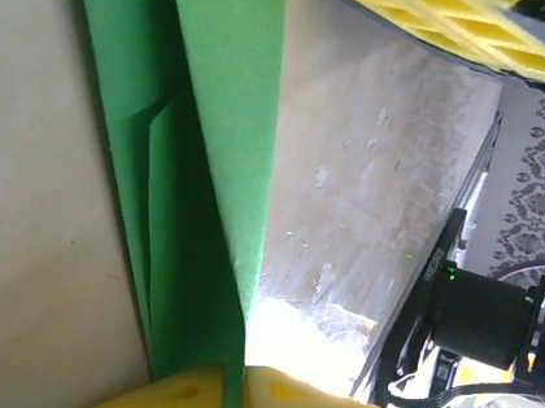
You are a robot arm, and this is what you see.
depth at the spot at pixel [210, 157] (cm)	7.1
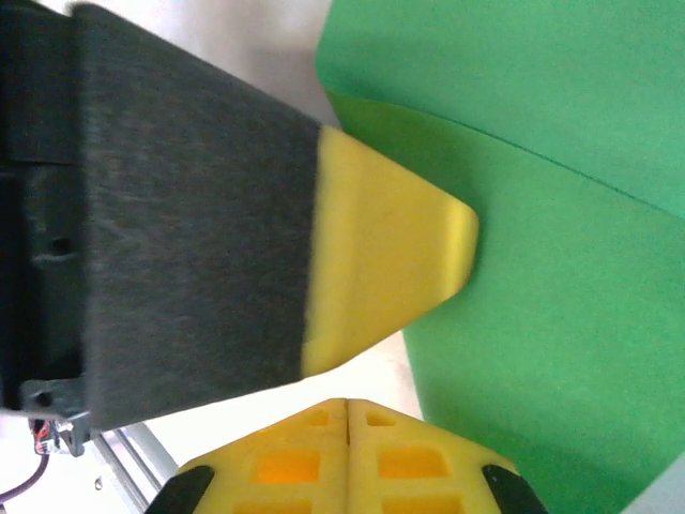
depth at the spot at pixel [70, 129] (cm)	5.3
